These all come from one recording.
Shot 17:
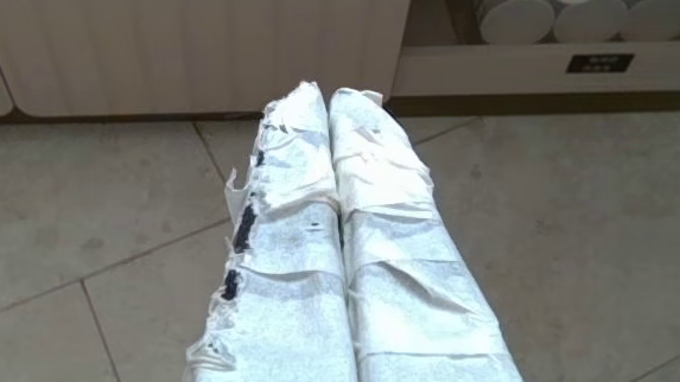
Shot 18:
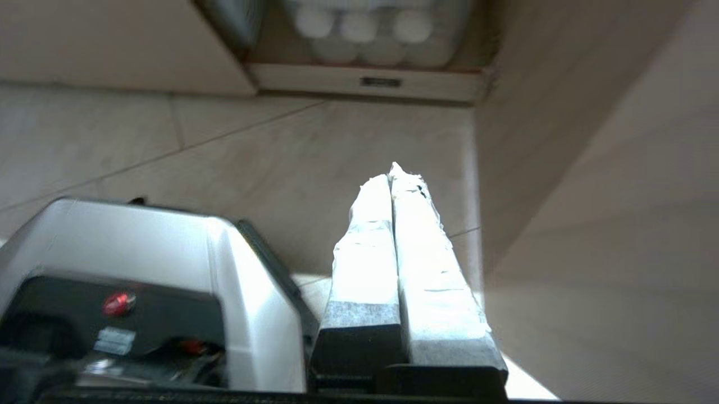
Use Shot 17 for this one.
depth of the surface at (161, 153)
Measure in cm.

Along the camera's viewing axis, the surface at (161, 153) is 90.6 centimeters out.

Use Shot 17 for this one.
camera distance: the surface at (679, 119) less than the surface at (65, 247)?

no

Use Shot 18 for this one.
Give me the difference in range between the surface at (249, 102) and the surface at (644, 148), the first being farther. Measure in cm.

Behind the surface at (644, 148), at a greater camera distance, sits the surface at (249, 102), by 55.0 centimeters.

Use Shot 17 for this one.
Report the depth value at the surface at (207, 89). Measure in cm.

From the look of it, the surface at (207, 89) is 84.9 centimeters from the camera.

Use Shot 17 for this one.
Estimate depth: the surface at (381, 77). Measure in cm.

From the look of it, the surface at (381, 77) is 86.0 centimeters from the camera.

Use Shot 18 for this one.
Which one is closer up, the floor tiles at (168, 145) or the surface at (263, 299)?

Of the surface at (263, 299) and the floor tiles at (168, 145), the one nearer the lens is the surface at (263, 299).

